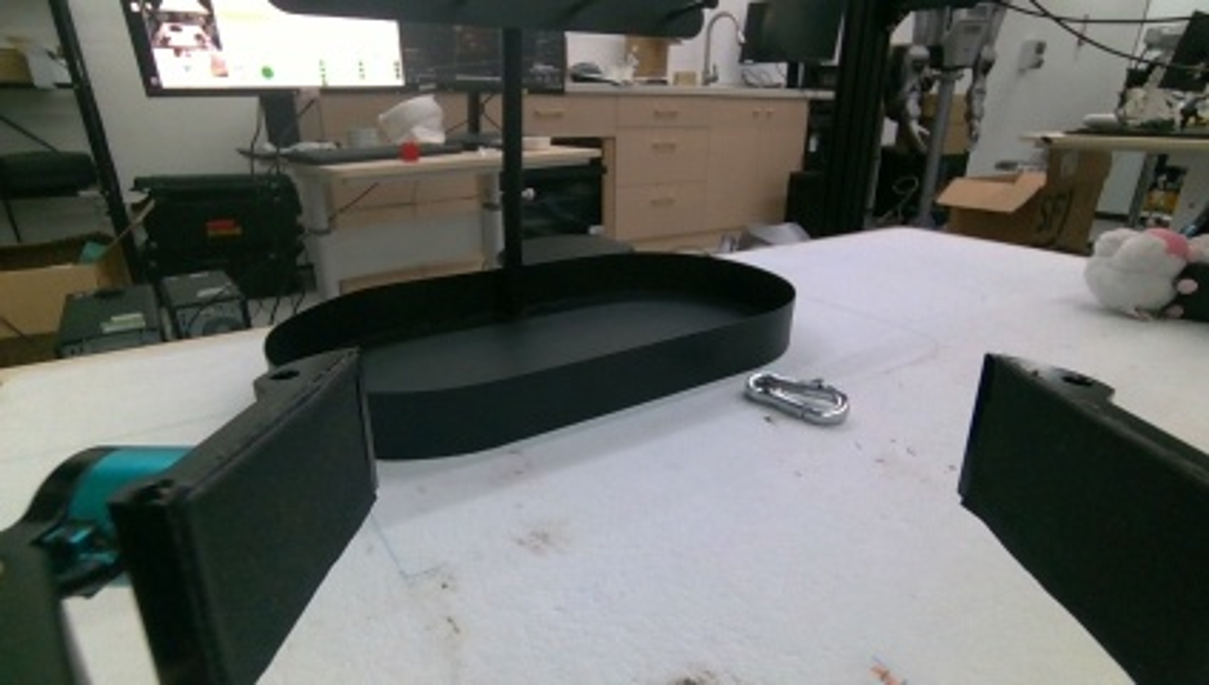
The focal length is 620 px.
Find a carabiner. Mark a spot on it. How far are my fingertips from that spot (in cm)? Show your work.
Where the fingertips would meet: pixel (657, 382), depth ≈ 11.4 cm
Carabiner: pixel (808, 401), depth ≈ 28.6 cm
Forward = object depth - fingertip depth = 28.6 - 11.4 = 17.2 cm
Right of the fingertips ≈ 8.4 cm
Down from the fingertips ≈ 2.0 cm
Distance = √(forward² + right² + down²) = √(17.2² + 8.4² + 2.0²) = 19.2 cm
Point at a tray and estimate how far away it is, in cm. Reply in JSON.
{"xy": [517, 349], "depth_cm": 35.6}
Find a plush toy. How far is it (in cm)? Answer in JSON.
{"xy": [1144, 283], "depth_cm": 40.8}
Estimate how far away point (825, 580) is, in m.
0.186
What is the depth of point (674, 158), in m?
3.060
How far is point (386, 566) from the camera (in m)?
0.191
